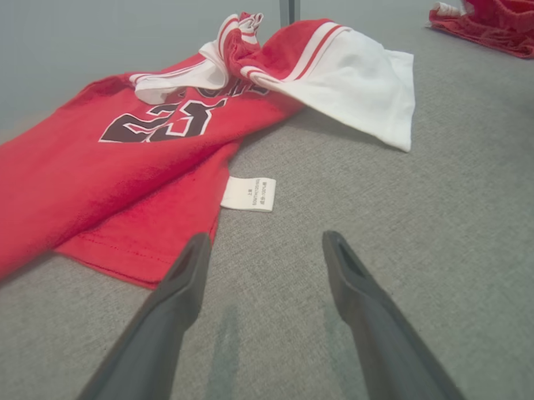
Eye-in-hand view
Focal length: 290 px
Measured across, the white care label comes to 1.2 inches.
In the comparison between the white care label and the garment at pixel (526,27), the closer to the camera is the white care label.
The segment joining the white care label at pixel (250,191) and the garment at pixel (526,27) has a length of 13.5 inches.
